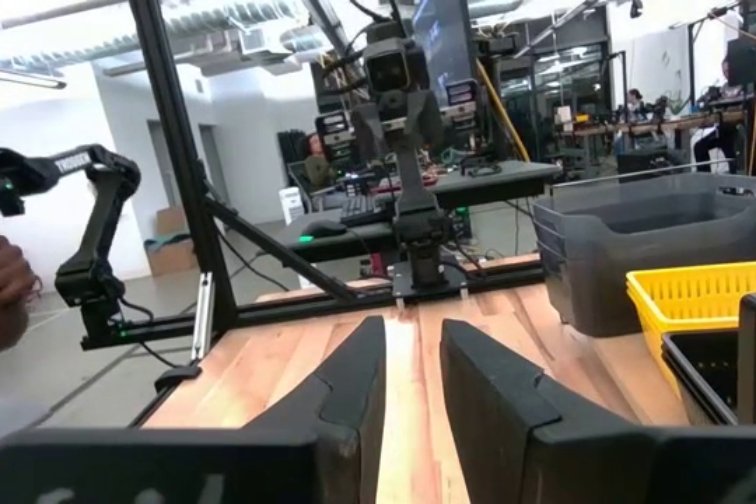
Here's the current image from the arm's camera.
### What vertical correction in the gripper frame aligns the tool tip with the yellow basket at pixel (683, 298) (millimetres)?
The up/down offset of the yellow basket at pixel (683, 298) from the tool axis, in the gripper frame, is 119 millimetres down.

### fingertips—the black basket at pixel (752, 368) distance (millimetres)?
The black basket at pixel (752, 368) is 158 millimetres away.

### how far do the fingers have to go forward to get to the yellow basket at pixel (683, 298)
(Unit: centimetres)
Close to 26.1 centimetres.

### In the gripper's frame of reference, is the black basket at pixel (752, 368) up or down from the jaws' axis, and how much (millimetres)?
The TCP, moving up or down in gripper coordinates to center on the black basket at pixel (752, 368), needs to go 50 millimetres down.

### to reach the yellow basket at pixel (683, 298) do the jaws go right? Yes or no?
yes

